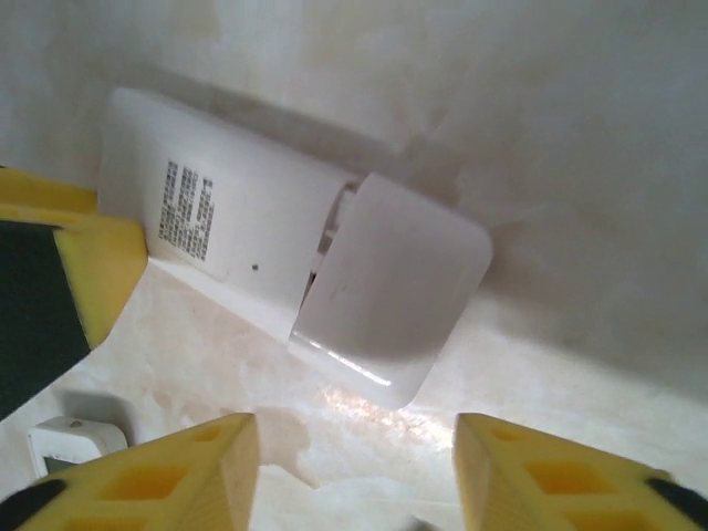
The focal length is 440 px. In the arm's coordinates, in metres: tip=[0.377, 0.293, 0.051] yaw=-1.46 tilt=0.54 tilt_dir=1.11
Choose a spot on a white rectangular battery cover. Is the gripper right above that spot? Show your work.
White rectangular battery cover: pixel (393, 293)
Going straight down, the gripper lands at: (399, 388)
Error right in the image ≈ -0.001 m
Error up in the image ≈ 0.026 m
Image right, in the arm's axes = (cos(yaw), sin(yaw)) = (cos(-1.46), sin(-1.46)) = (0.111, -0.994)
Image up, in the arm's axes = (-sin(yaw), cos(yaw)) = (0.994, 0.111)
Move = error right * image right + error up * image up = -0.001 * (0.111, -0.994) + 0.026 * (0.994, 0.111) = (0.026, 0.004) m
Goal = tip + move = (0.377, 0.293) + (0.026, 0.004) = (0.403, 0.297) m
Distance to move = sqrt(0.026^2 + 0.004^2) = 0.026 m
Lined up (within 0.02 m)? 0.026 >= 0.02, so no
